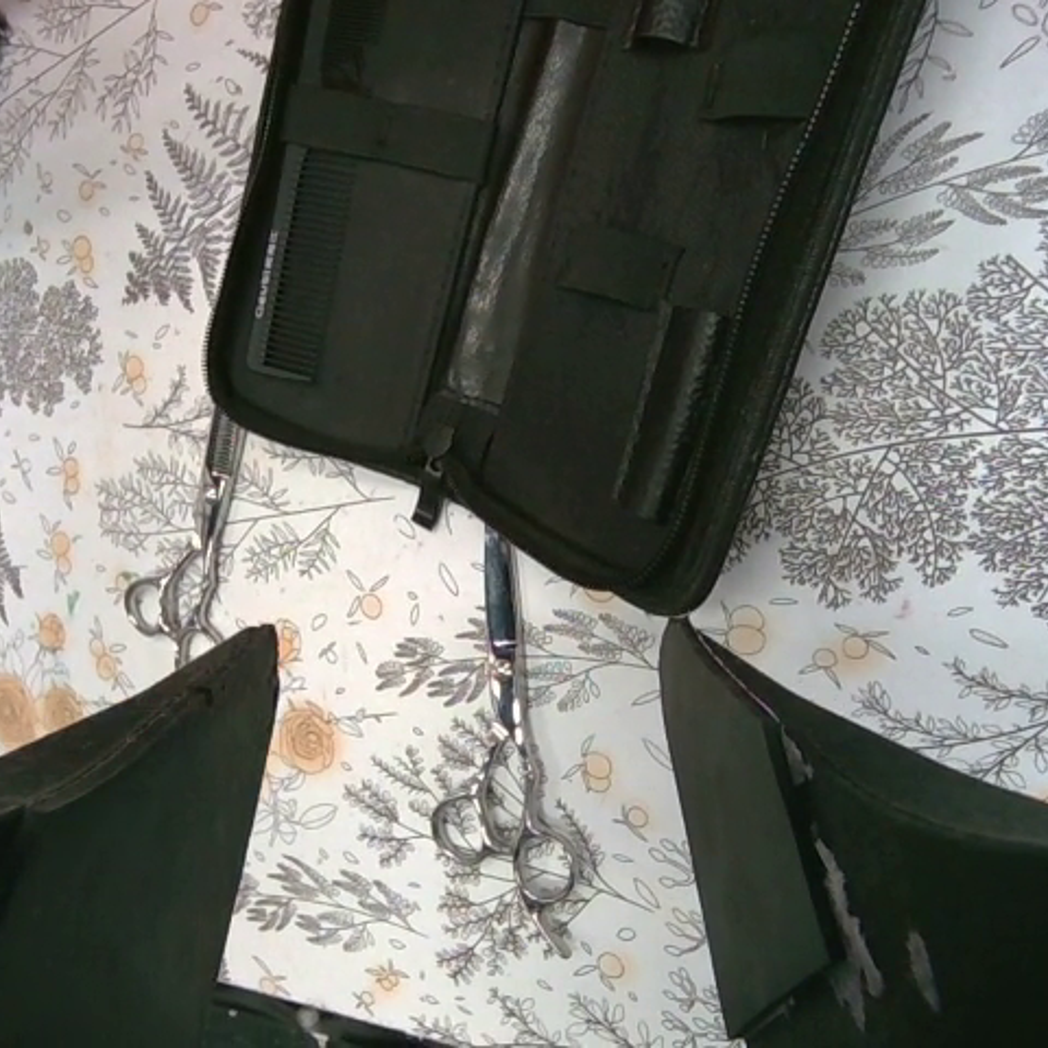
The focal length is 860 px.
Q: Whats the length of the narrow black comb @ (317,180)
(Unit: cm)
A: Approximately 7.8 cm.
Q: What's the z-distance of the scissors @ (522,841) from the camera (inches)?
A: The scissors @ (522,841) sits about 11.5 in away.
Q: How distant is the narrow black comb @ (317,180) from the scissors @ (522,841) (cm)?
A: About 23.7 cm apart.
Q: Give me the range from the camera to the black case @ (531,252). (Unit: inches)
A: 10.3 in from the camera.
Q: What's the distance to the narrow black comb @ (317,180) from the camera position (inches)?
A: Maybe 11.5 in.
